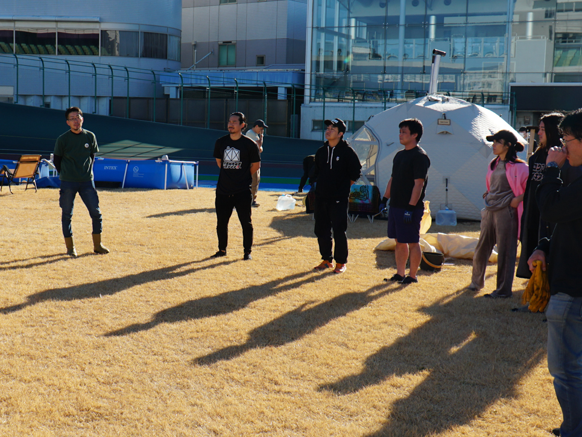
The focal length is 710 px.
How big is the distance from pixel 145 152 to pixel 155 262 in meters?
15.1

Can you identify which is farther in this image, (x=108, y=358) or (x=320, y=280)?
(x=320, y=280)

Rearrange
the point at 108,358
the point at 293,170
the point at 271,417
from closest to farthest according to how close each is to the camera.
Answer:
the point at 271,417 → the point at 108,358 → the point at 293,170

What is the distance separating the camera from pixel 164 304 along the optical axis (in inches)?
304

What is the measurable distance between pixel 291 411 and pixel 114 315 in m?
2.79

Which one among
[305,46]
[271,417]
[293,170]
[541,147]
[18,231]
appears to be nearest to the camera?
[271,417]

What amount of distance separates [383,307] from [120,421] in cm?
406

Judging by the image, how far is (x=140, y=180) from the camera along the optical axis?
63.2ft

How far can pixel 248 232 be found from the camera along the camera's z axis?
34.1ft

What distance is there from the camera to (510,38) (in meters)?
31.0

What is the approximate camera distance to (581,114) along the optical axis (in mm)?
4449

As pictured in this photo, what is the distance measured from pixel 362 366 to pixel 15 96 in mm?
30246

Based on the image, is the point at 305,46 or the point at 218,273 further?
the point at 305,46

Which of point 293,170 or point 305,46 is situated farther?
point 305,46

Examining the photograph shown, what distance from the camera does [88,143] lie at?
964cm

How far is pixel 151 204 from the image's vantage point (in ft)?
52.6

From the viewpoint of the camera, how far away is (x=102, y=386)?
17.4 feet

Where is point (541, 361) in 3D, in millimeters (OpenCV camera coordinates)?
(2132, 1233, 6546)

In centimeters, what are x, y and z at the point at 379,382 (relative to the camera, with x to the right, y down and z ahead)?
(68, 130, 578)

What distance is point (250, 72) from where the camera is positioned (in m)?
36.0

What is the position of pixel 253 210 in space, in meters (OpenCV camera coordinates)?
(-0.88, -0.17, 15.86)

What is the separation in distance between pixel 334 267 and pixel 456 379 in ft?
13.6

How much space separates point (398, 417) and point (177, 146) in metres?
22.2
